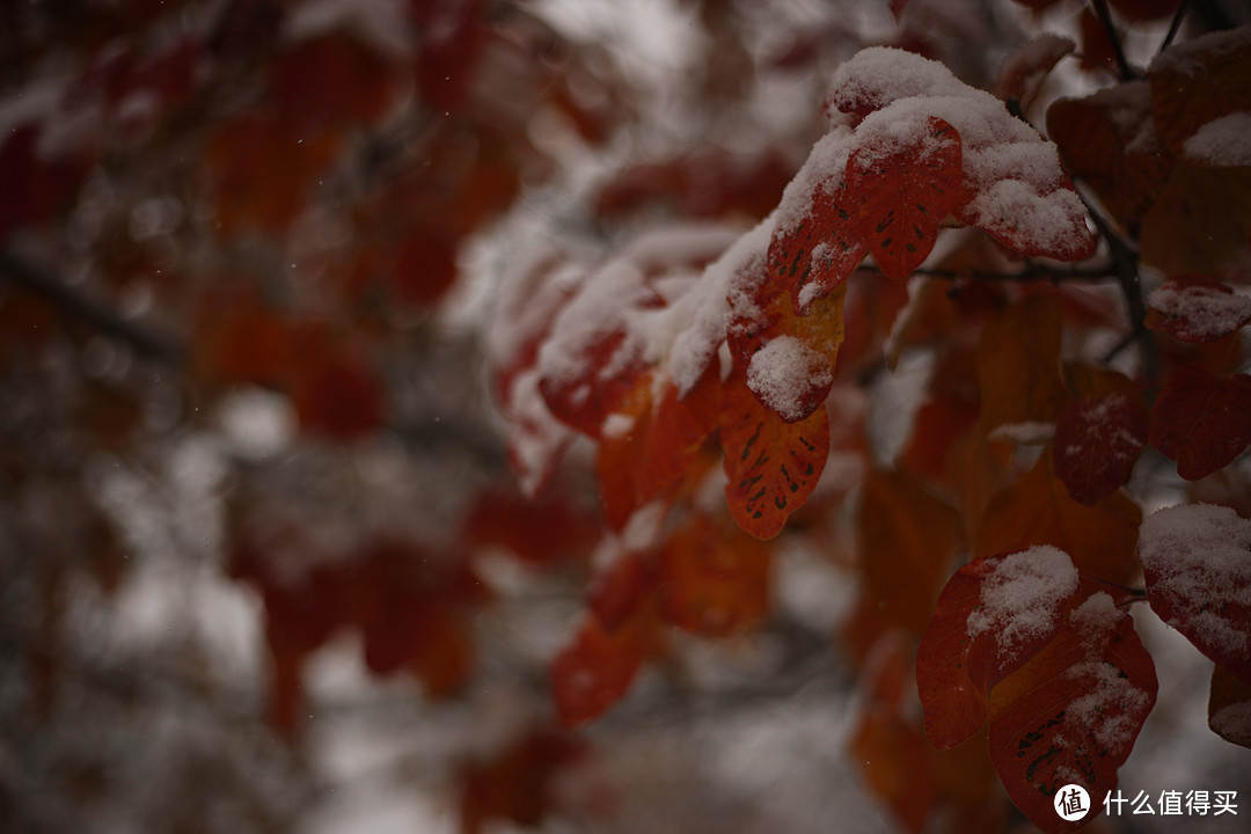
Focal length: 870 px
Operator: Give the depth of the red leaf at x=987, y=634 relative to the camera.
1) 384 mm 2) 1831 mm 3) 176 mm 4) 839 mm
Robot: 3
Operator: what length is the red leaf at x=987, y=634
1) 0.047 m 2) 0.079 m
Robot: 1
